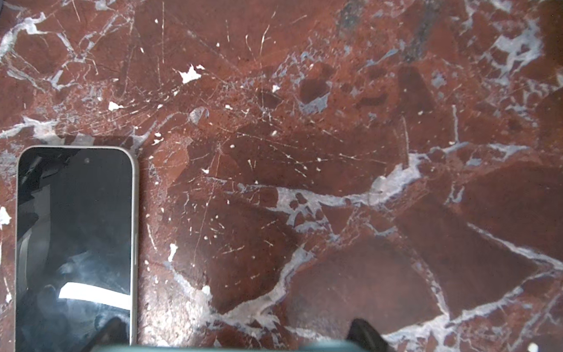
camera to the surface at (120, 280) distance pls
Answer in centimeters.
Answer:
15.4cm from the camera.
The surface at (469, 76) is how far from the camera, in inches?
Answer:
Around 7.3in.
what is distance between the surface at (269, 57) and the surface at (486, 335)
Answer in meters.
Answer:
It comes to 0.193m.
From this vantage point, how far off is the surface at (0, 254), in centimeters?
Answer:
Somewhere near 15.4cm.
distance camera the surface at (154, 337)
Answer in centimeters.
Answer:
That's 16.5cm.
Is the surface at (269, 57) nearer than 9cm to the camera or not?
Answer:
Nope
